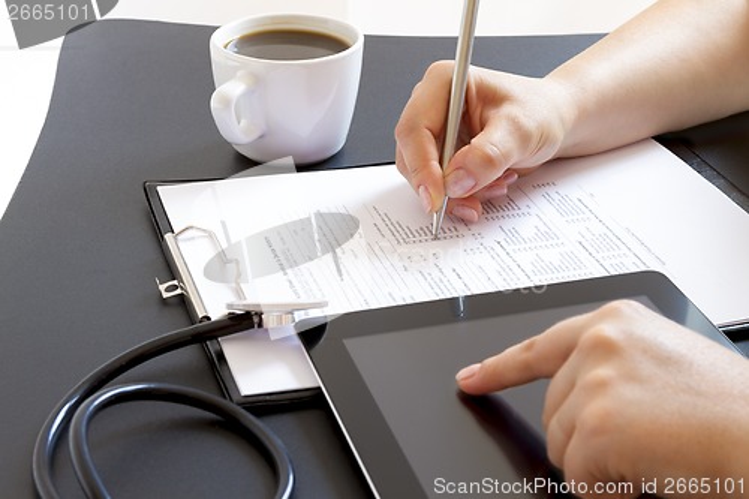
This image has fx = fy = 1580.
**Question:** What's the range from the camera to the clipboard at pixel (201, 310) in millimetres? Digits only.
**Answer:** 785

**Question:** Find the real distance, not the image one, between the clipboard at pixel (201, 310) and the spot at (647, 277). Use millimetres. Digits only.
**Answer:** 226

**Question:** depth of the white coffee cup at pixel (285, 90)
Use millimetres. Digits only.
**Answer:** 889

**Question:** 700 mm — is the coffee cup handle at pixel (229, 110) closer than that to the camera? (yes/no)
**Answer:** No.

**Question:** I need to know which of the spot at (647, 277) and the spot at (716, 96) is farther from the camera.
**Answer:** spot at (716, 96)

